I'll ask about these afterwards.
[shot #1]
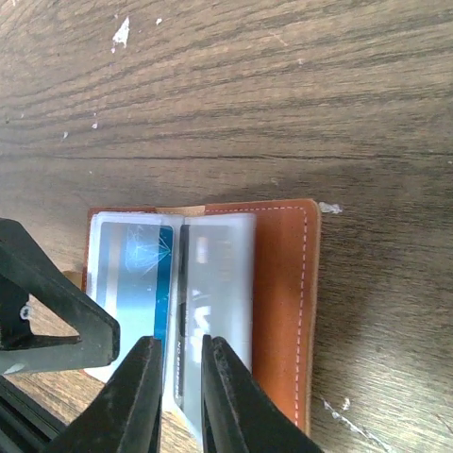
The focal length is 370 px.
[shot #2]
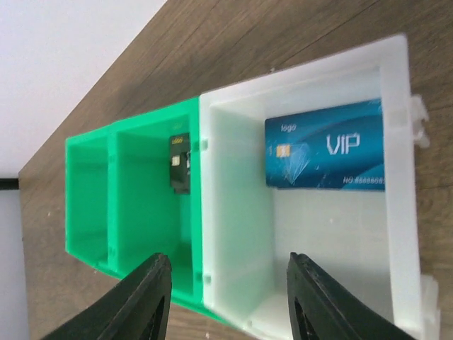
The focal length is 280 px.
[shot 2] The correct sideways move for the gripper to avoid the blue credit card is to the left.
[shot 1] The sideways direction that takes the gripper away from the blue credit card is right.
